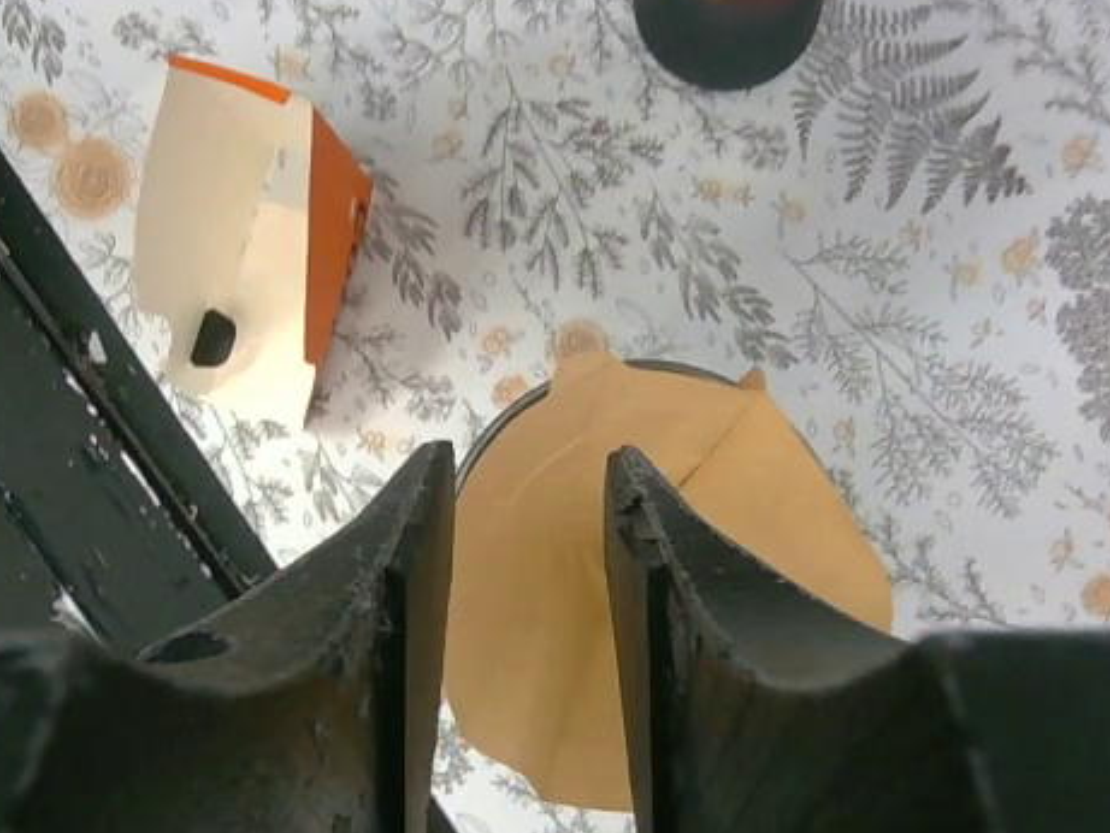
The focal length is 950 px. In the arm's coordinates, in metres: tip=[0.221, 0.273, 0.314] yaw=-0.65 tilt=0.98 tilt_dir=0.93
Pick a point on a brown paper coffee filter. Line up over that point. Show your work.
Brown paper coffee filter: at (530, 677)
Spot straight below the gripper: (534, 458)
Offset right in the picture ≈ -0.002 m
Offset up in the picture ≈ -0.053 m
Picture right, in the arm's axes = (cos(yaw), sin(yaw)) = (cos(-0.65), sin(-0.65)) = (0.796, -0.605)
Picture up, in the arm's axes = (-sin(yaw), cos(yaw)) = (0.605, 0.796)
Move = offset right × picture right + offset up × picture up = -0.002 × (0.796, -0.605) + (-0.053) × (0.605, 0.796) = (-0.034, -0.041) m
Goal = tip + move = (0.221, 0.273) + (-0.034, -0.041) = (0.187, 0.232) m
Distance to move = √((-0.034)² + (-0.041)²) = 0.053 m
Lined up before moving (within 0.02 m)? 0.053 ≥ 0.02, so no
